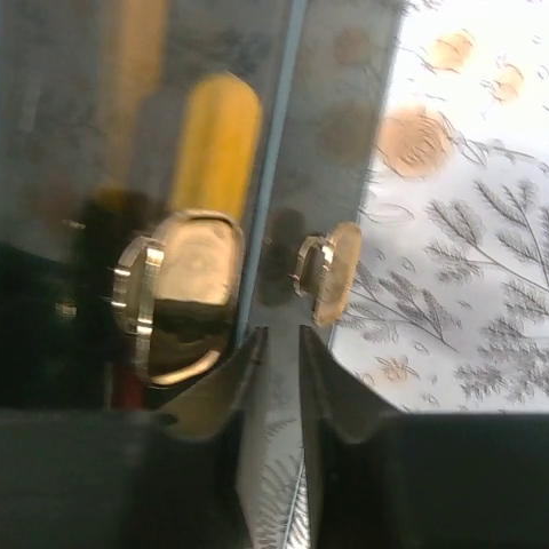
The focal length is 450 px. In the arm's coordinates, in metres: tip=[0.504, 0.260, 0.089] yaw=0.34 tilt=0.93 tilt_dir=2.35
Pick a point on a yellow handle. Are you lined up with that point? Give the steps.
Yellow handle: at (227, 170)
Where the gripper would land, going straight down: (283, 337)
Gap right in the image ≈ -0.006 m
Gap up in the image ≈ 0.052 m
Image right, in the arm's axes = (cos(yaw), sin(yaw)) = (cos(0.34), sin(0.34)) = (0.943, 0.333)
Image up, in the arm's axes = (-sin(yaw), cos(yaw)) = (-0.333, 0.943)
Move = gap right × image right + gap up × image up = -0.006 × (0.943, 0.333) + 0.052 × (-0.333, 0.943) = (-0.023, 0.047) m
New position = tip + move = (0.504, 0.260) + (-0.023, 0.047) = (0.481, 0.307) m
Distance to move = √((-0.023)² + 0.047²) = 0.052 m
Lined up (within 0.02 m)? 0.052 ≥ 0.02, so no
